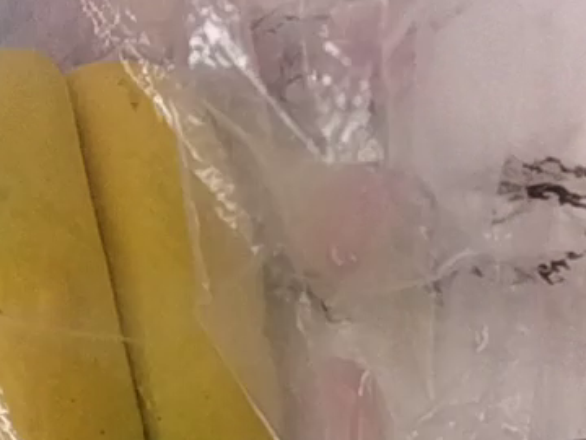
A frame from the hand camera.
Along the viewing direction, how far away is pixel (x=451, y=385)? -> roughly 9.6 centimeters
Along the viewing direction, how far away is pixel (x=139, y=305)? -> roughly 10.4 centimeters
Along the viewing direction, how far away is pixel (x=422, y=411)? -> roughly 9.9 centimeters
